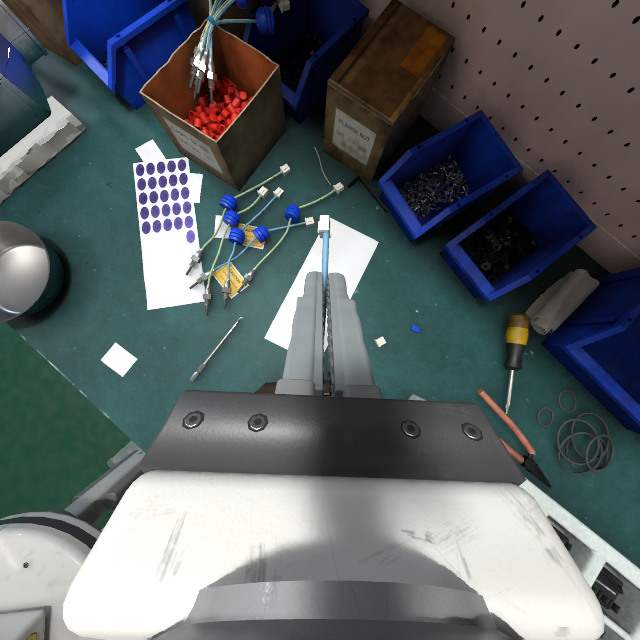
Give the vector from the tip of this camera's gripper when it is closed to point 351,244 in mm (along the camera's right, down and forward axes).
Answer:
(46, -92, 201)

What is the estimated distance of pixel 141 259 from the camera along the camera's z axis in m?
0.351

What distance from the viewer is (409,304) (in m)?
0.363

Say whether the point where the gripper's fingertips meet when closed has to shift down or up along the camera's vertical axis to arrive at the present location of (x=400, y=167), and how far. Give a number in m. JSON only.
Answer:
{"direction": "up", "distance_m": 0.182}

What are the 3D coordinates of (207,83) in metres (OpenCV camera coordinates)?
(-0.164, -0.345, 0.343)

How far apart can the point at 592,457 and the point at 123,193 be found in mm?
796

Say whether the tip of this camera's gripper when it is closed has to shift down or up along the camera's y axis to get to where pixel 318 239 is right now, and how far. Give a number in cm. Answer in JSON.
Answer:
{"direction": "up", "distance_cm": 9.9}

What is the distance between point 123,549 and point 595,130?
1.647ft

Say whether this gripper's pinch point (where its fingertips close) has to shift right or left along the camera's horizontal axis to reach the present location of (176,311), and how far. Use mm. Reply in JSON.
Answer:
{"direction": "left", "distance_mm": 214}

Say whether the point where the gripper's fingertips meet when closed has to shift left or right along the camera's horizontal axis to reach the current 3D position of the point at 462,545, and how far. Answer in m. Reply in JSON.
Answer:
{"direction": "right", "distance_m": 0.021}

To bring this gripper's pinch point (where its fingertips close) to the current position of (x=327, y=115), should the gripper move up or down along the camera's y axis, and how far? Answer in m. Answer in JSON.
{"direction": "up", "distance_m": 0.252}

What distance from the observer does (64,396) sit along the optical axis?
43.98 inches

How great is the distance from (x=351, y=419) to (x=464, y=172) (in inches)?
18.55

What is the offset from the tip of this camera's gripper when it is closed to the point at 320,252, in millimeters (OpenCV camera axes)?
(-3, -78, 197)

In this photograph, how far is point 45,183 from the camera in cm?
35.6

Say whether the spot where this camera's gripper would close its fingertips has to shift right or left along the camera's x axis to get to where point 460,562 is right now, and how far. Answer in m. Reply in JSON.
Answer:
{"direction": "right", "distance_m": 0.019}

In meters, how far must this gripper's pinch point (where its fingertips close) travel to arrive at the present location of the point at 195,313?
0.260

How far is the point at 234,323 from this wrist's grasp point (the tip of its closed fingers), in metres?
0.226

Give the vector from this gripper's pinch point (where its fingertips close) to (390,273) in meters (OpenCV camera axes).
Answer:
(0.107, -0.046, 0.201)

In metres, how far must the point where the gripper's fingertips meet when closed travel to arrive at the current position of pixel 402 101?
0.279
